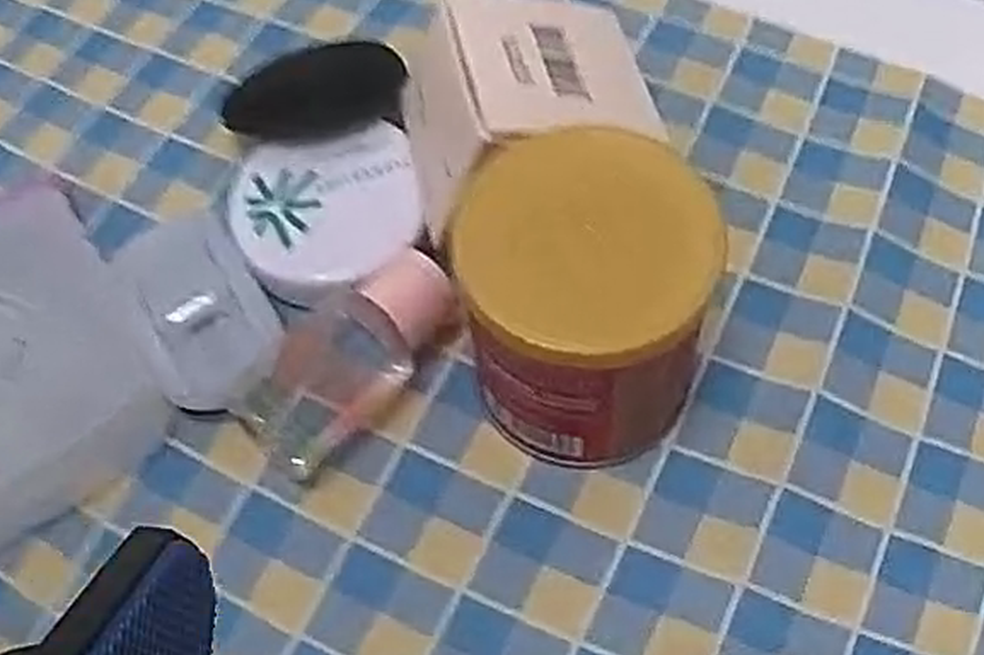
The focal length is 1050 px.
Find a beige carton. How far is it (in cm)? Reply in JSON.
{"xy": [527, 82], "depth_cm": 24.7}
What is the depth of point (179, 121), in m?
0.30
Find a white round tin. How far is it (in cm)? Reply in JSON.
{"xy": [323, 210], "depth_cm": 26.6}
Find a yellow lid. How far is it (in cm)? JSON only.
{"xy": [587, 295], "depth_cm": 20.7}
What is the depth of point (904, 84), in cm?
32.7
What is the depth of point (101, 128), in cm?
29.7
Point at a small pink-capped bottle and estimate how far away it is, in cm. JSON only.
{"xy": [357, 372], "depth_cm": 24.8}
